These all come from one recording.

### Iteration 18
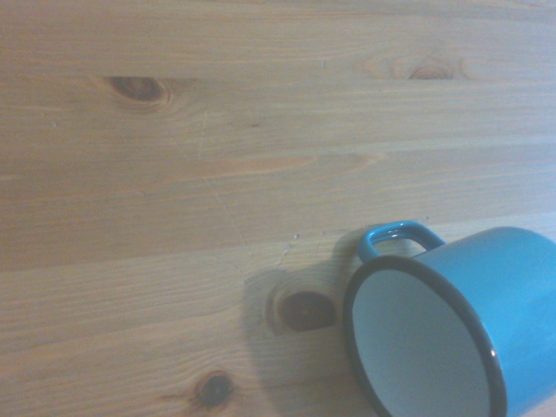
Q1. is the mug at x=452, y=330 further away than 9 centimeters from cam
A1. yes


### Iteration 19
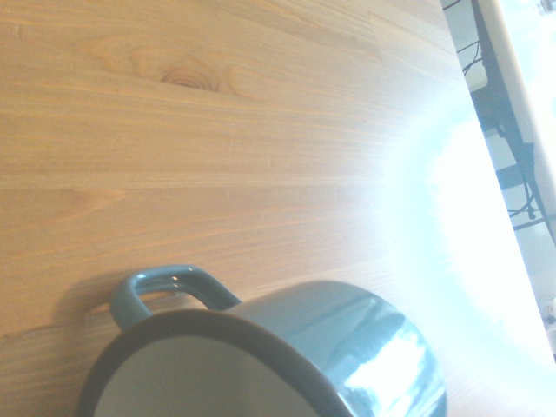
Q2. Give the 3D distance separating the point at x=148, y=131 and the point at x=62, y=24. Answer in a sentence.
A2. A string stretched from the point at x=148, y=131 to the point at x=62, y=24 would measure 4.8 centimeters.


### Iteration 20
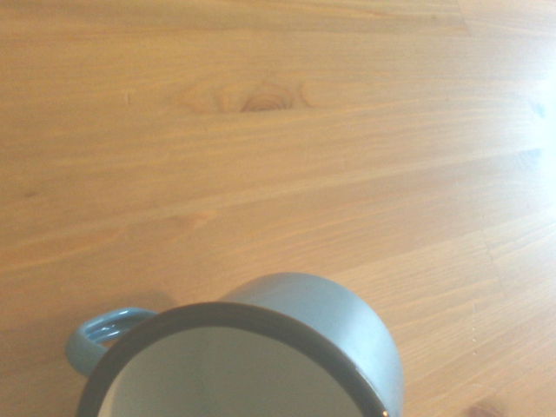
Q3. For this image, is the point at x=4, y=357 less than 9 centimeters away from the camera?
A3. no


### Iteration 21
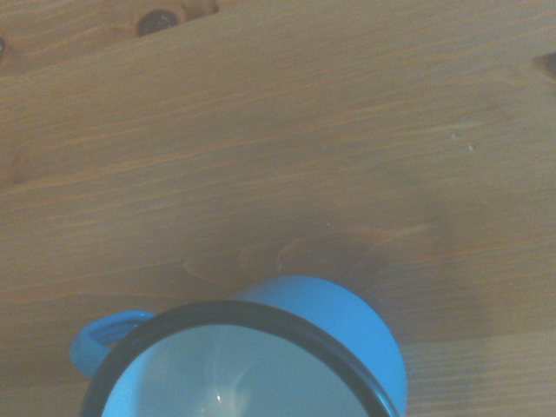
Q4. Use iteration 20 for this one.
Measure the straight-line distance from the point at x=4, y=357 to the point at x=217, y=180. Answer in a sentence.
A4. A straight line from the point at x=4, y=357 to the point at x=217, y=180 would be 11.5 centimeters long.

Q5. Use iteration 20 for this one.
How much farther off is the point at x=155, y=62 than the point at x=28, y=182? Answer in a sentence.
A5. The extra depth of the point at x=155, y=62 over the point at x=28, y=182 is 4.3 centimeters.

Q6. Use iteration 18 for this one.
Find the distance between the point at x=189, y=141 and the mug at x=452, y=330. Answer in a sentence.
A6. The estimated distance from the mug at x=452, y=330 to the point at x=189, y=141 is 15.0 centimeters.

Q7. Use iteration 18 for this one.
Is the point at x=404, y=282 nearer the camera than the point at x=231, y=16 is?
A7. yes

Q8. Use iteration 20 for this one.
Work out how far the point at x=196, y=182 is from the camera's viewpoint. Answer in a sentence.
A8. The range from the camera to the point at x=196, y=182 is 24.7 centimeters.

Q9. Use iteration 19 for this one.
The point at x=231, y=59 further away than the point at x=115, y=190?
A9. yes

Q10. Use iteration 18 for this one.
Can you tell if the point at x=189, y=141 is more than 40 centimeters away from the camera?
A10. no

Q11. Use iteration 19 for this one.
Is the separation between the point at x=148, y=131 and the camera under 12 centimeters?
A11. no

